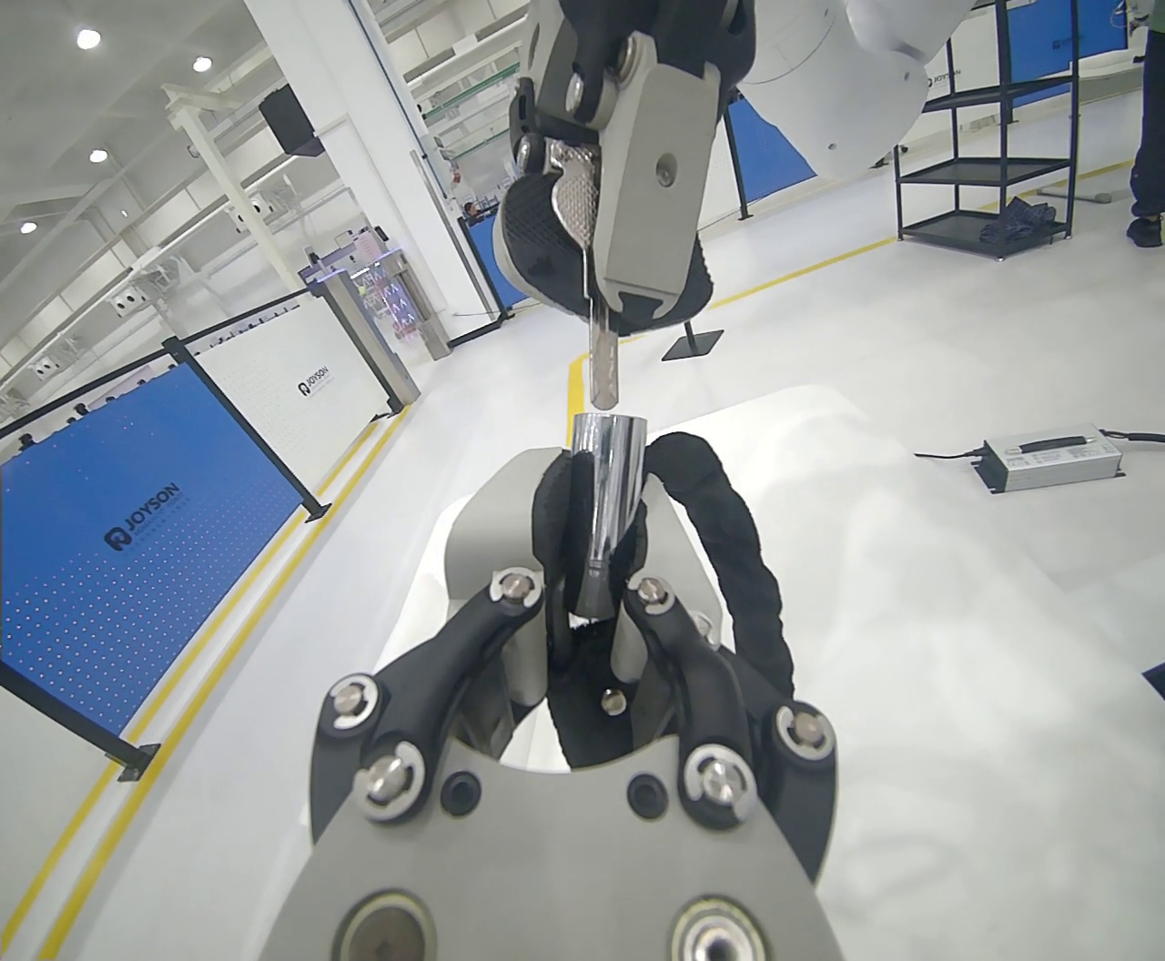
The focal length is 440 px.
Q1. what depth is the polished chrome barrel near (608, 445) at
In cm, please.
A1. Maybe 11 centimetres.

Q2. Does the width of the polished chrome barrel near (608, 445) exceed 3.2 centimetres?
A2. no

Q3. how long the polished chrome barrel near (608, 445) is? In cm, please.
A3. 5 centimetres.

